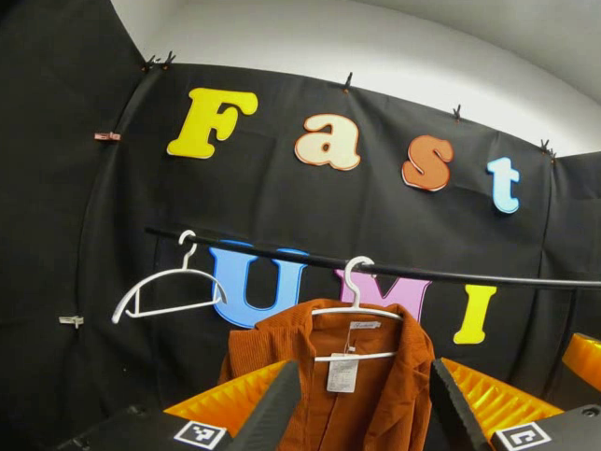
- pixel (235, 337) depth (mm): 387
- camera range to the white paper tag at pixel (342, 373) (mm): 446
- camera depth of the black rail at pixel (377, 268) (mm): 438
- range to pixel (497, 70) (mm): 1529
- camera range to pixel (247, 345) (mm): 383
